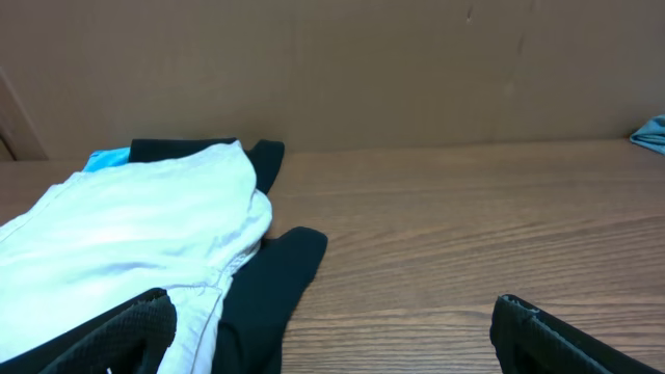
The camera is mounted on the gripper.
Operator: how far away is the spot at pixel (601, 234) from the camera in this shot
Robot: 15.4 in
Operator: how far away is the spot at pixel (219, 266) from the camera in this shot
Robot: 11.6 in
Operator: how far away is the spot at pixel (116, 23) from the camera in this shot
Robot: 18.6 in
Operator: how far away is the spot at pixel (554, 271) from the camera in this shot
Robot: 13.3 in
